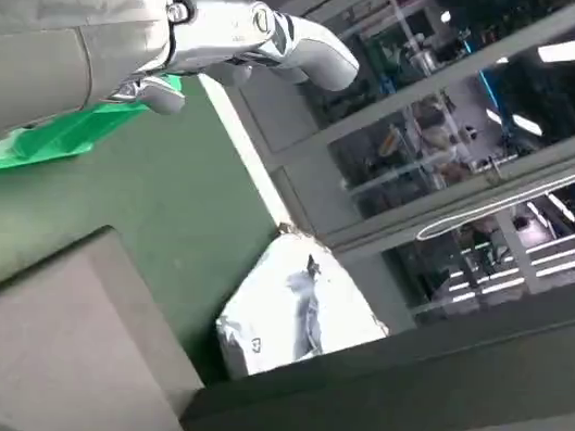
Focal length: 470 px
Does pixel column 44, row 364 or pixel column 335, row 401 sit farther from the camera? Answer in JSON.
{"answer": "pixel column 335, row 401"}
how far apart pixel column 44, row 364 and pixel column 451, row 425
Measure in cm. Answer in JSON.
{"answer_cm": 20.3}
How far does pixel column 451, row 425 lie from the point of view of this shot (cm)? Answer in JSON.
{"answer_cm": 23.9}
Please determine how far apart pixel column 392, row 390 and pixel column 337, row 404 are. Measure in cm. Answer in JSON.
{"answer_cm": 3.1}
